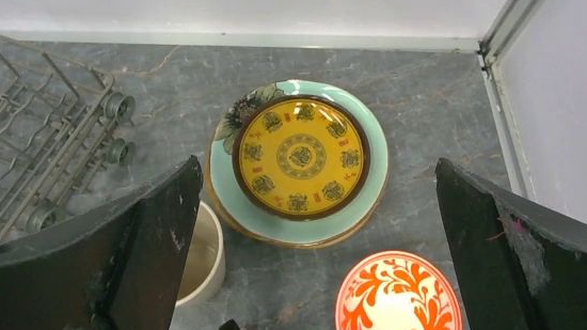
depth to the yellow-patterned plate @ [300, 152]	475mm
breadth of the pale mint-green plate @ [323, 232]	195mm
the cup @ [205, 251] depth (from camera)	437mm
the pale mint-green plate @ [323, 232] z-depth	423mm
